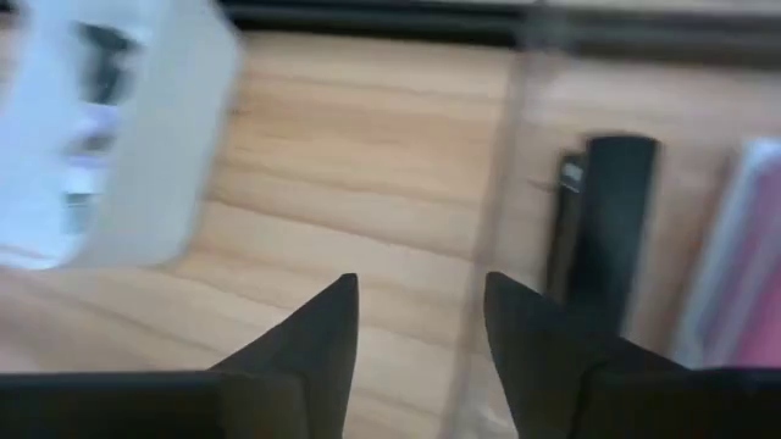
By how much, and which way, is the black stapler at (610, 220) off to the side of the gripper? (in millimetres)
Just about 83 millimetres right.
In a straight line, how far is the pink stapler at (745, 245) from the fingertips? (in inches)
About 6.1 inches.
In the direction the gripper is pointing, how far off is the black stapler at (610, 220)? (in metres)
I'd say 0.059 metres.
